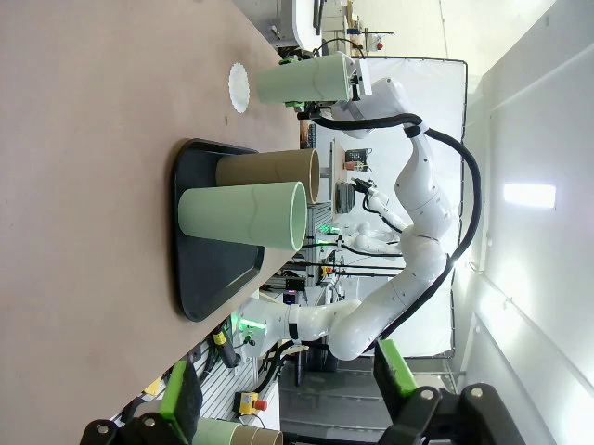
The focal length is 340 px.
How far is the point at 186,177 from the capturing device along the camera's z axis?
43.1 cm

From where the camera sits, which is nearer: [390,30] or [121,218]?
[121,218]

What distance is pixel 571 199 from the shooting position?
76.53 inches

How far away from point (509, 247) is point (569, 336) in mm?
1315

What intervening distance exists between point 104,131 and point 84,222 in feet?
0.290

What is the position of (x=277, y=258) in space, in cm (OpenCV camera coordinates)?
(-3.8, 7.9, 92.7)

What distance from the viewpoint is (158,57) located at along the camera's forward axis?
343mm

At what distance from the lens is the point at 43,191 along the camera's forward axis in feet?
0.700

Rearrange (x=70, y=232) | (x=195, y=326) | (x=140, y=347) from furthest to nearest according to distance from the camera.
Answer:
(x=195, y=326), (x=140, y=347), (x=70, y=232)

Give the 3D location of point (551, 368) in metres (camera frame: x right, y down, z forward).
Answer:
(2.079, 1.108, 1.942)

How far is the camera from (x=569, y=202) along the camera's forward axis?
1.968 metres

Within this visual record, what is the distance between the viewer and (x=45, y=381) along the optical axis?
0.209 meters

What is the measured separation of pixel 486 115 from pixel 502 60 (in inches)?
29.35

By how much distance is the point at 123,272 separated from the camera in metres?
0.325

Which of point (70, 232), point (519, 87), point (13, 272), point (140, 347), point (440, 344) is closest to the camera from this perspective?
point (13, 272)

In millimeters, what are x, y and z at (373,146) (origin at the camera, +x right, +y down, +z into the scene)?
(793, -794, 3106)

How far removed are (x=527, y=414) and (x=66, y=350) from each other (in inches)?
129.81

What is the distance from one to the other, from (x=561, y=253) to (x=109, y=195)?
2.924m

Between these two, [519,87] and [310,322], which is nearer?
[310,322]

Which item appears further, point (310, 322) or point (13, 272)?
point (310, 322)

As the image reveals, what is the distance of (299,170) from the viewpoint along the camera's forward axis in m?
0.460

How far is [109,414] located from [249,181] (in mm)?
360

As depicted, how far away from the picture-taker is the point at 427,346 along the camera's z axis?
3.528m
